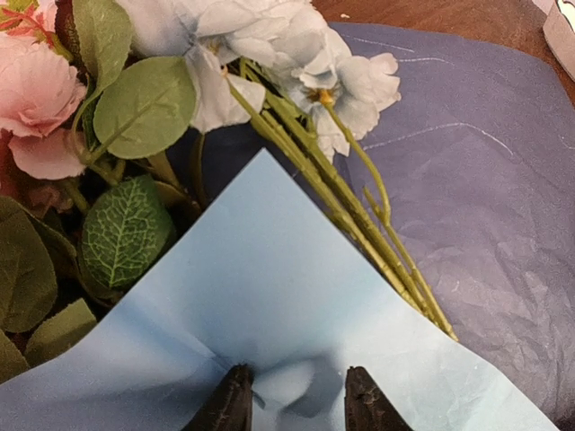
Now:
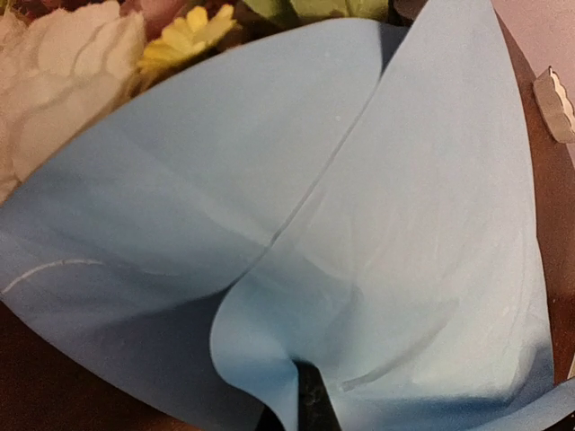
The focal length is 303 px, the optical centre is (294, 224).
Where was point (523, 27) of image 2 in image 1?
out of view
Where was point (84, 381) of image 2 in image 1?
out of view
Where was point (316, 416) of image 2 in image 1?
on the gripper
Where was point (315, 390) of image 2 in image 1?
on the gripper
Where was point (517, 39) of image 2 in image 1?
out of view
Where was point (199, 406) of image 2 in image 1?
out of view
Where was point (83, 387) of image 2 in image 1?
out of view
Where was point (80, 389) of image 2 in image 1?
out of view
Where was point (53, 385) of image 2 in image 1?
on the gripper
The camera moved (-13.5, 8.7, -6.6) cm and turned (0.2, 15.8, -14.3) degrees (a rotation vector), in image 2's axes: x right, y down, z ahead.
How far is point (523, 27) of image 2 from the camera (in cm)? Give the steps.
Same point in image 1: out of view, so can't triangulate
Estimated depth ~ 40.9 cm
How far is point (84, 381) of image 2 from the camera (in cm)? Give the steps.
Same point in image 1: out of view, so can't triangulate
Estimated depth ~ 8.4 cm
